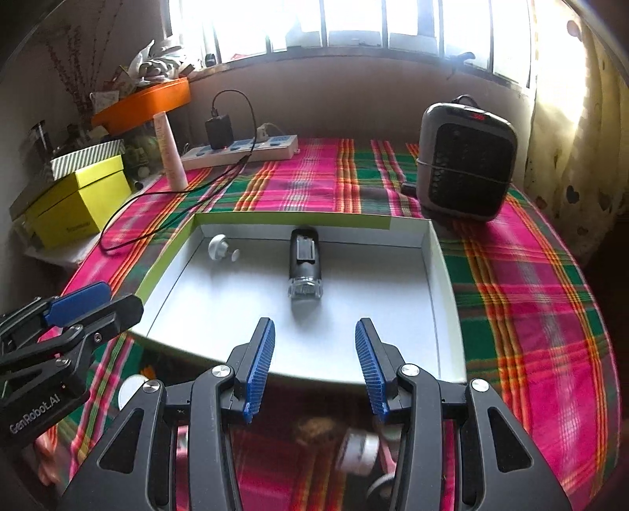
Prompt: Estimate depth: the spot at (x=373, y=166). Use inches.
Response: 14.4 inches

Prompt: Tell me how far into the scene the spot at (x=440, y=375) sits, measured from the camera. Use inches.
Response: 5.4 inches

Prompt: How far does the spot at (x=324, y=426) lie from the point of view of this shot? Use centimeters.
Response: 10.5 centimeters

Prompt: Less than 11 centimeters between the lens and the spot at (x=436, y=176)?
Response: no

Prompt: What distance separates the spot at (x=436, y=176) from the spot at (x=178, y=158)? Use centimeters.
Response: 38.4 centimeters

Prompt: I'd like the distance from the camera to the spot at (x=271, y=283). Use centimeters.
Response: 20.7 centimeters

